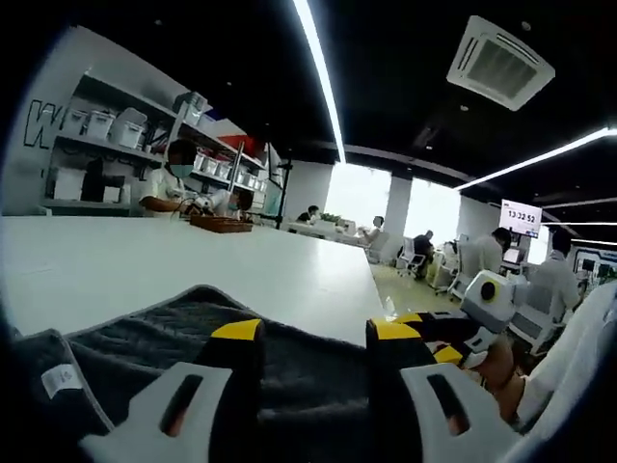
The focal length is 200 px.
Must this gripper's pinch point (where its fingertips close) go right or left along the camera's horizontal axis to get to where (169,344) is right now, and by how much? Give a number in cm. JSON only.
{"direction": "left", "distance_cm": 15.9}

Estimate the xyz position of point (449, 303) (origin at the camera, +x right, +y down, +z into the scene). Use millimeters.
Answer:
(2467, 1286, 2878)

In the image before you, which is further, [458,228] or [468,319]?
[458,228]

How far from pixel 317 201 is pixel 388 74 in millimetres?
4088

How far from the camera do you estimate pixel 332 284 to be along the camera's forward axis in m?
0.554

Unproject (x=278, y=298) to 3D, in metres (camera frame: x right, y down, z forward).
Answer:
(-0.068, 0.135, 0.392)

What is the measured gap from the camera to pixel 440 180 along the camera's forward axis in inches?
201.04

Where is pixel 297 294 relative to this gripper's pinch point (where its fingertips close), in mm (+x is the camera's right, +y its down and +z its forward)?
(-29, 88, 307)

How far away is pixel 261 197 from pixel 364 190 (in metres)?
2.897

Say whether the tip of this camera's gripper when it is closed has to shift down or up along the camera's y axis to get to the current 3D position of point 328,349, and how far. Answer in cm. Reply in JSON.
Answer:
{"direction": "down", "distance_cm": 10.5}

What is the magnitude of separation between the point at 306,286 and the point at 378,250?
3453mm

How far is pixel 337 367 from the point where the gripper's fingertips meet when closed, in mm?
142

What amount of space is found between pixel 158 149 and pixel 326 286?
9.254 feet

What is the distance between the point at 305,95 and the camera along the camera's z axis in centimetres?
279.0

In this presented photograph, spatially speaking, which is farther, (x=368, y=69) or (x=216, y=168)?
(x=216, y=168)

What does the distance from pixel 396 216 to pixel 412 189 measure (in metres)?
0.967

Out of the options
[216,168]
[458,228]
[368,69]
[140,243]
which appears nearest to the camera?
[140,243]

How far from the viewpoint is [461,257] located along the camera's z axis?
1.631 metres

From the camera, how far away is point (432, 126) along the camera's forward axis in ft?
9.421

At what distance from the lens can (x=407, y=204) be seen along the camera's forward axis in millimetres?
5536

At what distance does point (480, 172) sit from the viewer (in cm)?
375.3

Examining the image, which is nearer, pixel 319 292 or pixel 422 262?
pixel 319 292

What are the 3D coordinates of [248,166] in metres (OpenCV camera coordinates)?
(-1.422, -1.452, 4.246)

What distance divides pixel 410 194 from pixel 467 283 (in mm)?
4588

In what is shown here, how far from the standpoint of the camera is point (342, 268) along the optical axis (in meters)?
0.779

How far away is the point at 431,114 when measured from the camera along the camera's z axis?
8.273ft

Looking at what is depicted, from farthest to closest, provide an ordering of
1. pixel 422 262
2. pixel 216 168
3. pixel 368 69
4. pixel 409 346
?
pixel 422 262 → pixel 216 168 → pixel 368 69 → pixel 409 346
